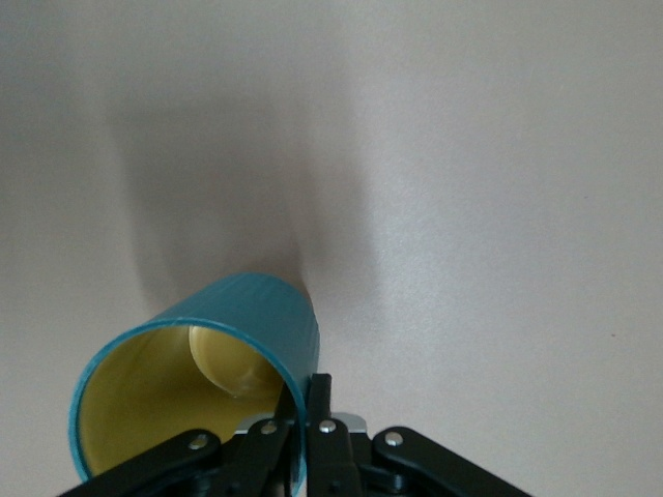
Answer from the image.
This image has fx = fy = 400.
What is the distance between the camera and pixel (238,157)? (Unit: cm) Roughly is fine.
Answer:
22 centimetres
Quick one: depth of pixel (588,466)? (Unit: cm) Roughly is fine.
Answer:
25 centimetres
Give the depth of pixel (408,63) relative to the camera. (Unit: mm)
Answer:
217 millimetres
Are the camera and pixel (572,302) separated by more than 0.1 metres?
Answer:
Yep
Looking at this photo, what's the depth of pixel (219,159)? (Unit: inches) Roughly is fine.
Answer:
9 inches
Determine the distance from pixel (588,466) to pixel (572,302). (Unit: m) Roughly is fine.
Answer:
0.11 metres
